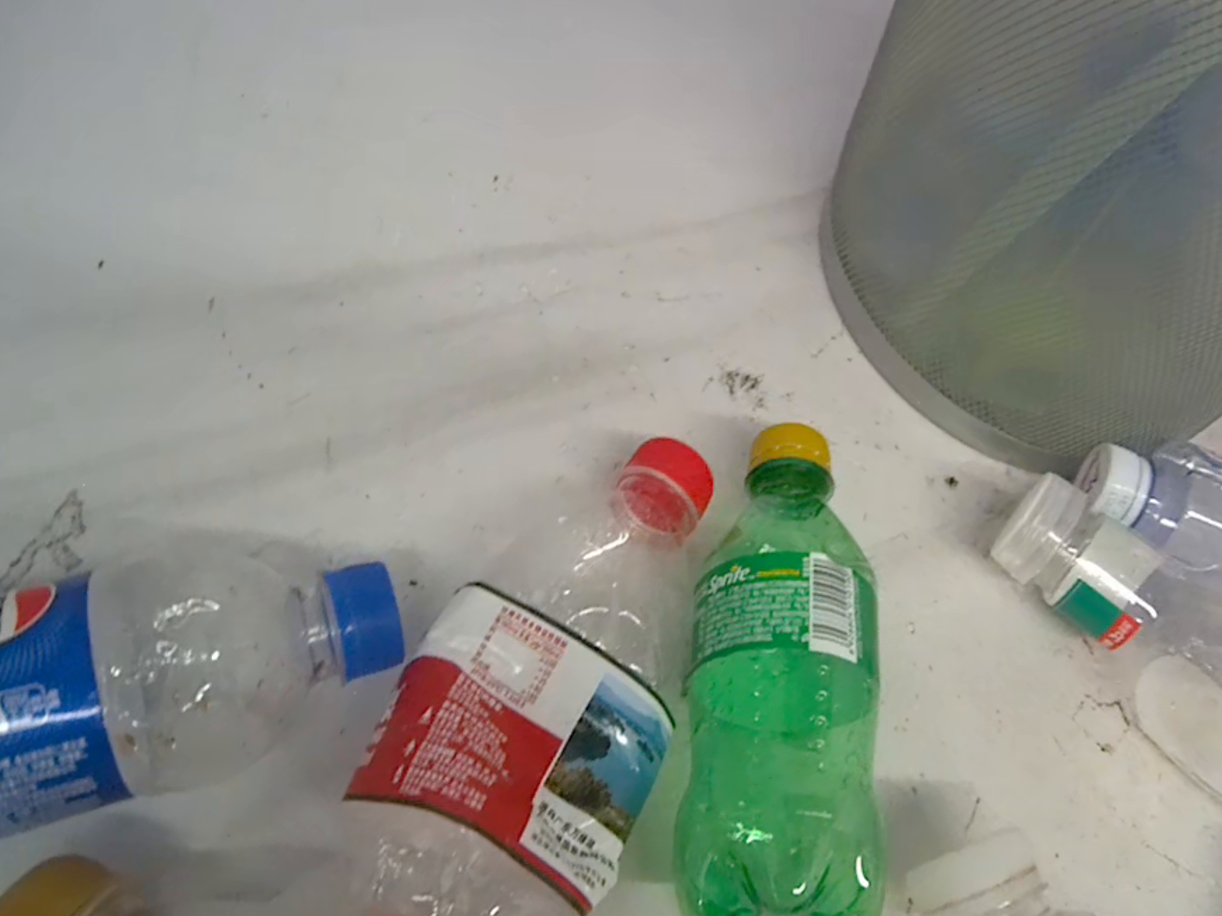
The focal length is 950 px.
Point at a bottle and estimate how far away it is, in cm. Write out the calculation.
Position in the image: (777, 811)
Edge pixels: (689, 686), (877, 686)
Apparent size = 877 - 689 = 188 px
Real size: about 5.7 cm
Depth = focal length * real size / apparent size = 950 * 5.7 / 188 = 28.8 cm
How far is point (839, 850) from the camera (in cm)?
26.0
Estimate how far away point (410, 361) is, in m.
0.363
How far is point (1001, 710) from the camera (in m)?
0.362
